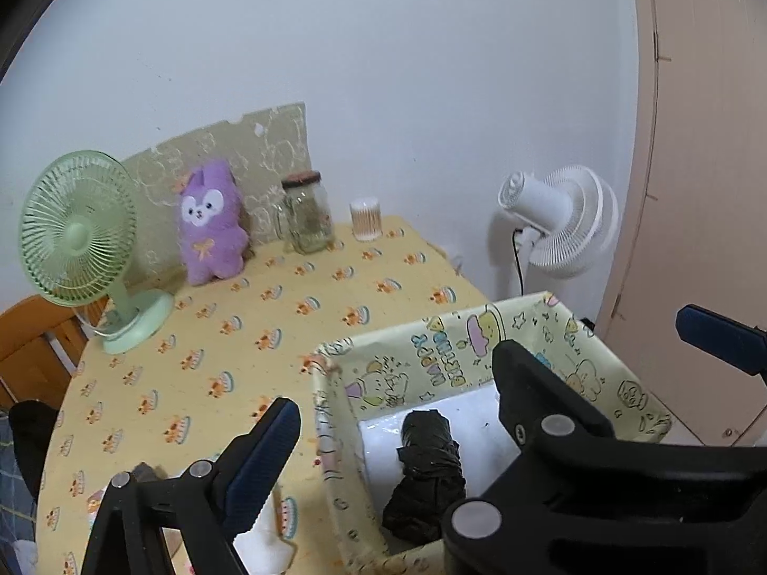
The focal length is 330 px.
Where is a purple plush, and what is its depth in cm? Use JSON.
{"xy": [214, 243], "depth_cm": 48.0}
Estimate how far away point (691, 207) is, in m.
0.745
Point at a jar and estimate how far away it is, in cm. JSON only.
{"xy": [302, 221], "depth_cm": 53.6}
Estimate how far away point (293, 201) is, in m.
0.511
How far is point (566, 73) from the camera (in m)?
0.671
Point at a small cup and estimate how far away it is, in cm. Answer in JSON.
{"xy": [367, 223], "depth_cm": 58.5}
